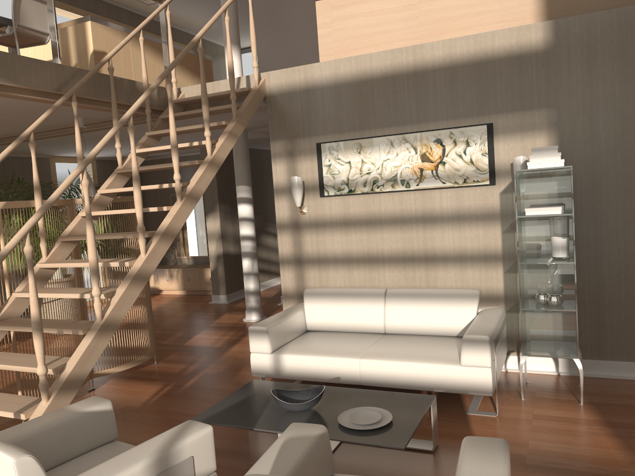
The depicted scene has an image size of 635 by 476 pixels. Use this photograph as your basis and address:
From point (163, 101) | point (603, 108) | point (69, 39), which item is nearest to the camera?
point (603, 108)

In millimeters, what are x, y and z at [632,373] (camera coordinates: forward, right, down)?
(4109, 2348, 1014)

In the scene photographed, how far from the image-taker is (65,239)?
407 centimetres

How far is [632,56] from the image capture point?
391 cm

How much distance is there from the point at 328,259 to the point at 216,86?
202 centimetres

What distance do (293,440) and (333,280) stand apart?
2932 millimetres

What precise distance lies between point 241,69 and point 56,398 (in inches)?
191

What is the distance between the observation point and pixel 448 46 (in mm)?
4427

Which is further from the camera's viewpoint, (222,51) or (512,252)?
(222,51)

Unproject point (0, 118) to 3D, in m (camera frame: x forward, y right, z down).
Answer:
(5.31, -3.05, -1.15)

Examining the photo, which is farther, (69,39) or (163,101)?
(69,39)

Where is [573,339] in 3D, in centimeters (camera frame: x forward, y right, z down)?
(401, 186, 74)

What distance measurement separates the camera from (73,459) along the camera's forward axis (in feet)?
8.36

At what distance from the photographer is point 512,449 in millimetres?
3151

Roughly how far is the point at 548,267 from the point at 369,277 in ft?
4.97

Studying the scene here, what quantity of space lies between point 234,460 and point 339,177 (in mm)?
2581

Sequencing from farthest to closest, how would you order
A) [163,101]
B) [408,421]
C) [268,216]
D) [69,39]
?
[268,216] > [69,39] > [163,101] > [408,421]

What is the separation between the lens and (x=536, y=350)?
388 centimetres

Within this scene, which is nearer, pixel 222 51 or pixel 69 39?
pixel 69 39

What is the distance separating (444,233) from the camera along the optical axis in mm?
4590

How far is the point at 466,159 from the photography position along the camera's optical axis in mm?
4445

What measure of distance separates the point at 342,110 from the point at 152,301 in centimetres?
541

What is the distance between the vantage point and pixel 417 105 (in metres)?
4.58
